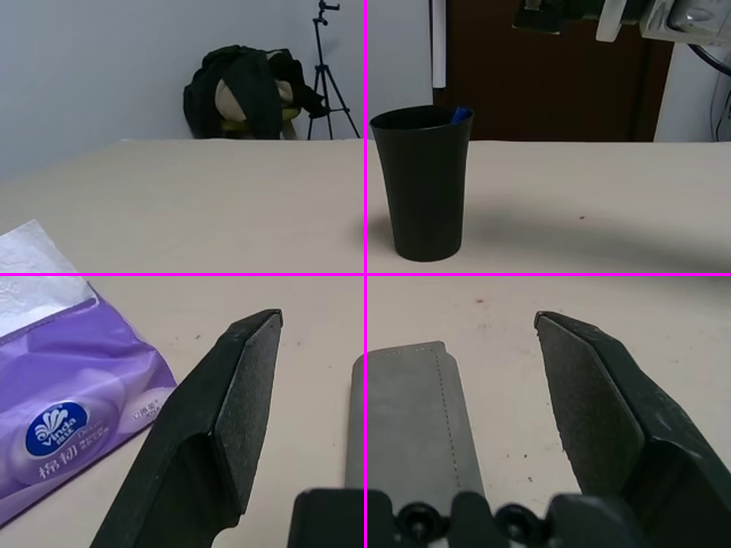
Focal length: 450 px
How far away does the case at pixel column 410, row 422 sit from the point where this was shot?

8.0 inches

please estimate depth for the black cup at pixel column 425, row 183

13.4 inches

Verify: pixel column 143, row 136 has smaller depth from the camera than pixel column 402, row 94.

yes

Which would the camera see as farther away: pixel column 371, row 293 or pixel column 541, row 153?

pixel column 541, row 153

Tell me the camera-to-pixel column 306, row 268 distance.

15.8 inches

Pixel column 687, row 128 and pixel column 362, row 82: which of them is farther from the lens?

pixel column 362, row 82

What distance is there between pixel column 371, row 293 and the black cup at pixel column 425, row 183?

3.8 inches

